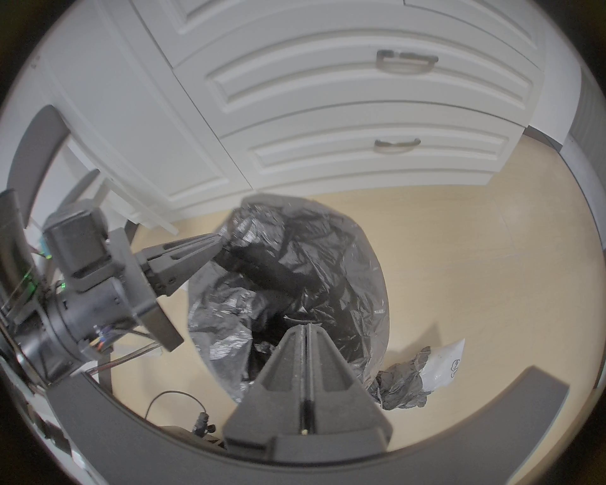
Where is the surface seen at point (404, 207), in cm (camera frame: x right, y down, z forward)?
(28.8, -9.9, 41.6)

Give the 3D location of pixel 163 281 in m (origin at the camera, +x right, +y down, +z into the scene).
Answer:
(-0.103, 0.028, 0.096)

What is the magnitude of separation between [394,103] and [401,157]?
0.142m

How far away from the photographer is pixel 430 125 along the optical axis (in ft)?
0.819

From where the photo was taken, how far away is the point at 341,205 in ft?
1.538

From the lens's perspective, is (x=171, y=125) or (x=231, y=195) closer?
(x=171, y=125)

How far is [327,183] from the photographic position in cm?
45.8

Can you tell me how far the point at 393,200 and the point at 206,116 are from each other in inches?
20.35

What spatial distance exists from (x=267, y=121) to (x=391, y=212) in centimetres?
38.5

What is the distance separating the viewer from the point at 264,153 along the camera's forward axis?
0.359m

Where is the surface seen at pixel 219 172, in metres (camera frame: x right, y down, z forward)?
(-0.234, -0.197, 0.408)

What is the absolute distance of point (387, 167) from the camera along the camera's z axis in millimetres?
377

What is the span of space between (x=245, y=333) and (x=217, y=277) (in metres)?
0.072

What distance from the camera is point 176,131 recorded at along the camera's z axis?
0.901 feet

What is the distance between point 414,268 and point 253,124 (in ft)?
1.593

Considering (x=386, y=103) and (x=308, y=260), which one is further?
(x=386, y=103)

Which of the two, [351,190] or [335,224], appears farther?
[351,190]

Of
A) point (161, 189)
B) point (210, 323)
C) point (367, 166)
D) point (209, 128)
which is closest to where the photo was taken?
point (210, 323)

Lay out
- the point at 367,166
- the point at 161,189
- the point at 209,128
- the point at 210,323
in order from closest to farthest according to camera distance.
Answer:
the point at 210,323 → the point at 209,128 → the point at 367,166 → the point at 161,189

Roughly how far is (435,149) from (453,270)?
0.301 meters

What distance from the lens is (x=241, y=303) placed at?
0.169 meters

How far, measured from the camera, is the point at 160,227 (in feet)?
2.250

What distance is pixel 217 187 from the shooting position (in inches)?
18.11
